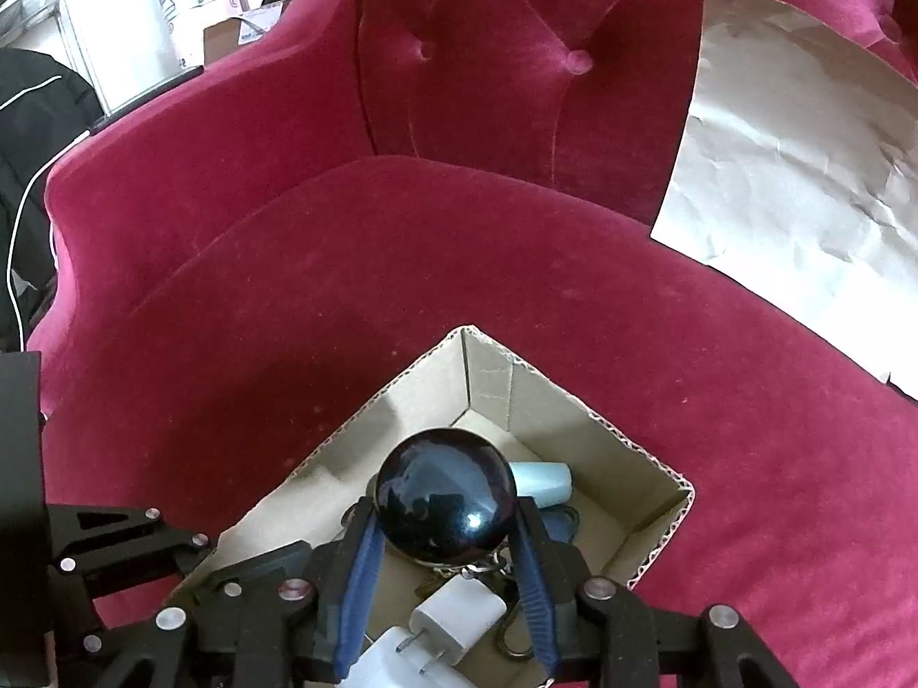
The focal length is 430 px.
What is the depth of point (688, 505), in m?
0.129
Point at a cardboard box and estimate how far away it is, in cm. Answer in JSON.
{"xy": [633, 501], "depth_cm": 16.6}
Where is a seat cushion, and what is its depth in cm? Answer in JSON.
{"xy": [322, 274], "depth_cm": 32.6}
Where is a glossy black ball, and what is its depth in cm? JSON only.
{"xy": [445, 488], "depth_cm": 9.7}
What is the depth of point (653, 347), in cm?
24.7
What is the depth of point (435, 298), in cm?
29.3
